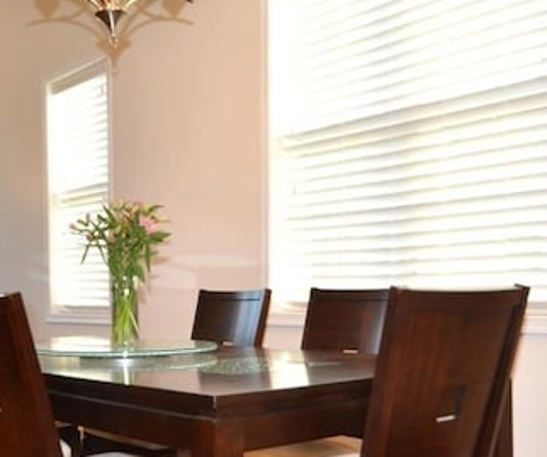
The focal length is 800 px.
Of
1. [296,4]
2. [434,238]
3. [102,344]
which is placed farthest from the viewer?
[296,4]

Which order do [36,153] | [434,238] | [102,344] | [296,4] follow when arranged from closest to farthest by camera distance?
[102,344] → [434,238] → [296,4] → [36,153]

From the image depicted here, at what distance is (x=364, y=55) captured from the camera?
3718mm

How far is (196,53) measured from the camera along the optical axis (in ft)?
14.9

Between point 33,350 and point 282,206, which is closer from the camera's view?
point 33,350

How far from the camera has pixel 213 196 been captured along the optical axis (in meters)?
4.37

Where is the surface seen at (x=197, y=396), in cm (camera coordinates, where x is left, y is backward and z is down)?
(14, -152, 32)

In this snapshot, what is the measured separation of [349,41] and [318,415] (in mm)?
2399

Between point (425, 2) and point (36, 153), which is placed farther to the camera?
point (36, 153)

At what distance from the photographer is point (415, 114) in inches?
137

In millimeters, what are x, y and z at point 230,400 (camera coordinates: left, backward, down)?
(82, -1515, 327)

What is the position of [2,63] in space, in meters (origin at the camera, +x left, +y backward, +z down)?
(2.13, -6.26, -1.30)

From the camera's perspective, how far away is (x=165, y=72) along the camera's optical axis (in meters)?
4.75

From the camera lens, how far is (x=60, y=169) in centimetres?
569

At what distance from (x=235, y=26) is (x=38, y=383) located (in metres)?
2.94

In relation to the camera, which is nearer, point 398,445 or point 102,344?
point 398,445

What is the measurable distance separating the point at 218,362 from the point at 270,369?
0.22 metres

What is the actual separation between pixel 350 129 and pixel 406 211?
0.50 m

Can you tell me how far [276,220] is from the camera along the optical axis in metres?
4.04

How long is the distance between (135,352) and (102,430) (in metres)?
0.49

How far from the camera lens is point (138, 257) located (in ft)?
8.27

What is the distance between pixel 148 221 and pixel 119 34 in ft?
9.05

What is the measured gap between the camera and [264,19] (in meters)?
4.12
